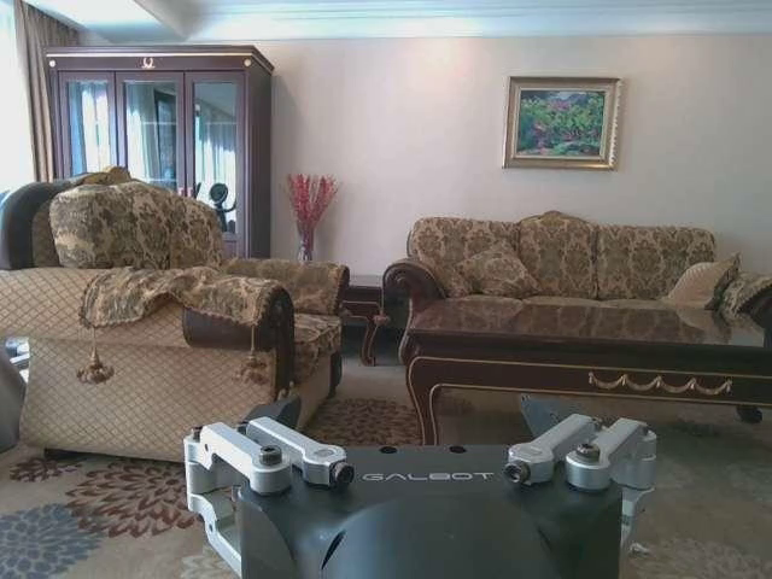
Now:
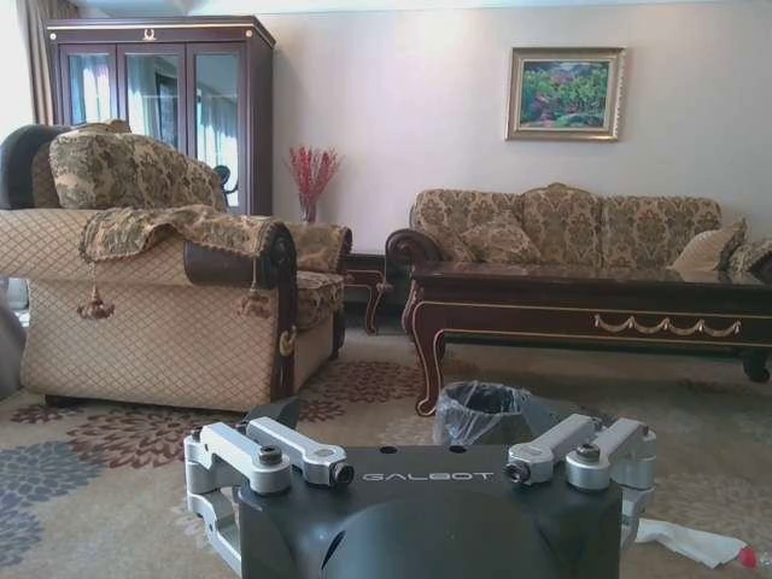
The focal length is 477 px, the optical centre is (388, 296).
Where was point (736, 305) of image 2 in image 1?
[727, 364]
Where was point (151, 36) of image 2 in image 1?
[150, 64]
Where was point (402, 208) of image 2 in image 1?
[400, 232]
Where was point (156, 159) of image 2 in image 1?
[155, 209]
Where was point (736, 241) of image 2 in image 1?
[730, 276]
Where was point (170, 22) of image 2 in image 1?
[169, 50]
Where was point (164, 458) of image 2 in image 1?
[163, 524]
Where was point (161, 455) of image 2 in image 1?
[159, 520]
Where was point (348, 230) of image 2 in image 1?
[345, 269]
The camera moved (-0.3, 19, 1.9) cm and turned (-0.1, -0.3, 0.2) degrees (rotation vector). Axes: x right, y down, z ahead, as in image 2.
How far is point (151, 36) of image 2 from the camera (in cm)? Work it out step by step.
Match in image 1: (150, 64)
Lens distortion: small
Without the rotation = (150, 64) rotated by (0.1, 0.3, -0.2) degrees = (152, 64)
Parallax in y = 64 - 36 = 28 px
Pixels from centre = 64 - 296 = -232 px
Depth = (focal length * move down - pixels from centre * move ahead) / parallax = (477 * 19 - (-232) * 1.9) / 28 = (9063 - (-440.8)) / 28 = 9503.8 / 28 = 339.4 cm
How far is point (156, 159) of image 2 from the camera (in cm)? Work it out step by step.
Match in image 1: (155, 209)
Lens distortion: small
Without the rotation = (155, 209) rotated by (0.1, 0.3, -0.2) degrees = (158, 209)
Parallax in y = 209 - 159 = 50 px
Pixels from centre = 209 - 296 = -87 px
Depth = (focal length * move down - pixels from centre * move ahead) / parallax = (477 * 19 - (-87) * 1.9) / 50 = (9063 - (-165.3)) / 50 = 9228.3 / 50 = 184.6 cm
